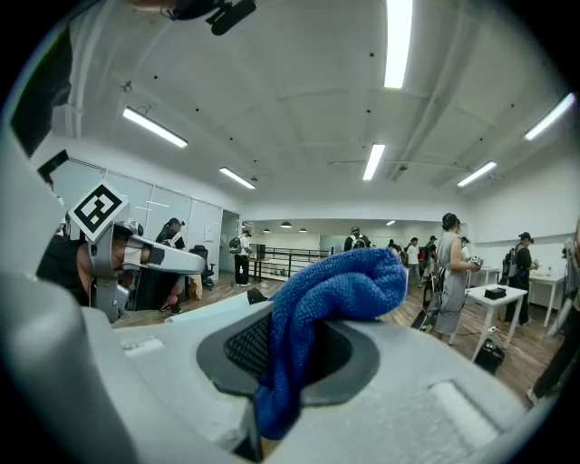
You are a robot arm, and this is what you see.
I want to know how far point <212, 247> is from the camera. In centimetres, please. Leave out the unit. 383.7
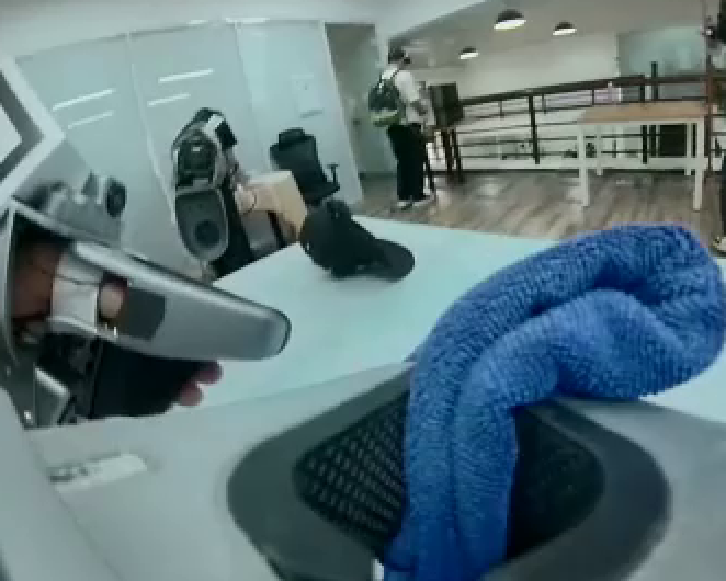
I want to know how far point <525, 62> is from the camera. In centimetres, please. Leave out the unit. 460.1
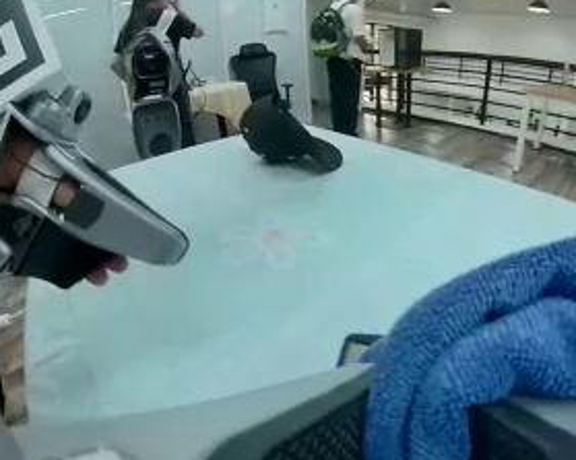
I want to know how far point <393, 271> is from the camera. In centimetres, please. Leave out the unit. 36.2
